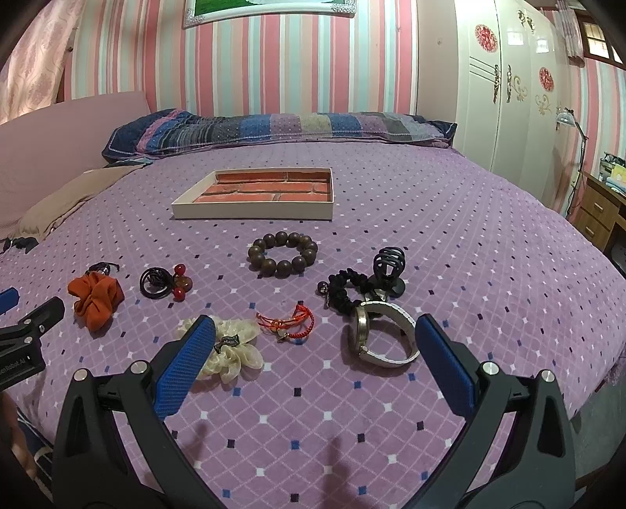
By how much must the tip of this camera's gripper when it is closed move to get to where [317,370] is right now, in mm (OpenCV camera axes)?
(4, 73, 69)

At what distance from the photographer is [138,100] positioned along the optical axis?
1.290 meters

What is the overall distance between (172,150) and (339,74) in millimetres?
1324

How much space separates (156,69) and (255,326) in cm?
226.5

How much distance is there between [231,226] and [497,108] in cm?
183.1

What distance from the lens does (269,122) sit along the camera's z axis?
115.9 cm

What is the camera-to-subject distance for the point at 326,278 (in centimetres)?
29.7

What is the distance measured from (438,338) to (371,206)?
0.435 metres

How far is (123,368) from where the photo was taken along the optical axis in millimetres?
176

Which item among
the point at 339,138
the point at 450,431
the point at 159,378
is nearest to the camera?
the point at 159,378

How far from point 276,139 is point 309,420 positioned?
48.56 inches

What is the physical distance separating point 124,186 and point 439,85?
193.6cm

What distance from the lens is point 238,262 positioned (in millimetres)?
327

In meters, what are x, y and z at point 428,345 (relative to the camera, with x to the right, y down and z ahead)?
(0.051, 0.042, 0.092)

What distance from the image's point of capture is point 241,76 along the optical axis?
1455mm

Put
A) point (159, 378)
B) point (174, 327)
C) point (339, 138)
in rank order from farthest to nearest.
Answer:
1. point (339, 138)
2. point (174, 327)
3. point (159, 378)

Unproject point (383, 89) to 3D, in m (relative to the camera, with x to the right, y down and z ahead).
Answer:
(0.573, -1.275, 1.570)

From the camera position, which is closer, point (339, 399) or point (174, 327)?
point (339, 399)

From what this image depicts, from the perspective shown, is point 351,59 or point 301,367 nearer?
point 301,367

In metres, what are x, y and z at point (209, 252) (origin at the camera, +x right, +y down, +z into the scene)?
(-0.156, 0.005, 0.346)

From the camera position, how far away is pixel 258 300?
267 mm

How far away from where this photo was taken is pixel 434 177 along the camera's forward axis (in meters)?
0.701

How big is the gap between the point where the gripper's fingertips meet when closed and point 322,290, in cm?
14.2

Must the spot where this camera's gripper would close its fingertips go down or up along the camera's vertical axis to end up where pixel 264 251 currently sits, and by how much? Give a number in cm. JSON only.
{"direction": "up", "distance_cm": 3.3}

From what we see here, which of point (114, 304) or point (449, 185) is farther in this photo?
point (449, 185)

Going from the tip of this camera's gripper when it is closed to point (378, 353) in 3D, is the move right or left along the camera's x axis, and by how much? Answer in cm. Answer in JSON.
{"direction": "right", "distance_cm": 6.2}

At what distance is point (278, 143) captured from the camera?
3.794 ft
